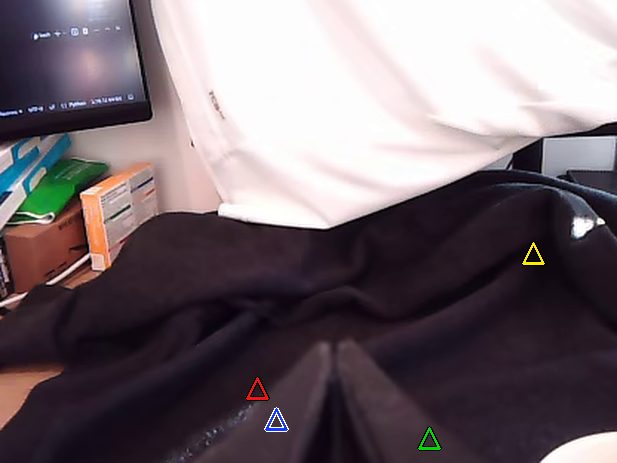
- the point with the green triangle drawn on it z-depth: 3.6 inches.
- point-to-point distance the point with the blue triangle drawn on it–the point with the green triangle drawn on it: 0.9 inches.
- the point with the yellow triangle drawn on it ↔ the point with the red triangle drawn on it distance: 9.4 inches.
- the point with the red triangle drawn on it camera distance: 15.5 inches.
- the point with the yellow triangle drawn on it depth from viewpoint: 19.9 inches.
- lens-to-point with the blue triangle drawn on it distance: 3.9 inches.
